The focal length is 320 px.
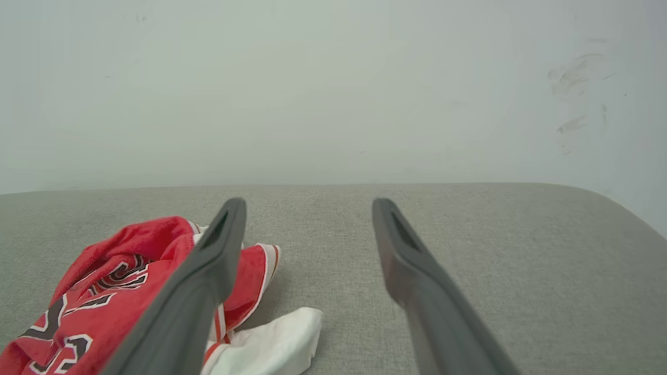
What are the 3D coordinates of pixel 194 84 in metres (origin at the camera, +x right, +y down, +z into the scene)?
(-0.262, -0.194, 0.577)

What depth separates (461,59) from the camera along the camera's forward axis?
1.807 ft

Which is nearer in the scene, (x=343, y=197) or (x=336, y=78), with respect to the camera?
(x=343, y=197)

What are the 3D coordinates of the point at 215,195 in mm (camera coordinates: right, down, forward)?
(-177, 11, 466)

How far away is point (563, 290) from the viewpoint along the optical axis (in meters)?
0.295

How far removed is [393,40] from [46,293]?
1.910 feet

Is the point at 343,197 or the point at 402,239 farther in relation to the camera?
the point at 343,197

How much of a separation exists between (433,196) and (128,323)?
381 millimetres

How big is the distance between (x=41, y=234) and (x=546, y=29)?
0.807 m

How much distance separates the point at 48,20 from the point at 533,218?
846 mm

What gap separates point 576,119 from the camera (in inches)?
23.39

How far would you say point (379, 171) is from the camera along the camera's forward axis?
657mm

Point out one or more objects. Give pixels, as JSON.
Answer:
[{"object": "garment", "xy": [84, 296]}]

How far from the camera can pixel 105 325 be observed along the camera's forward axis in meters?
0.169

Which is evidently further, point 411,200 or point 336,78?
point 336,78

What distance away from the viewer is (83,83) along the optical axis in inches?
22.79

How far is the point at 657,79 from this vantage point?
0.556 meters

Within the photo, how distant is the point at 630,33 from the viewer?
52.3 centimetres
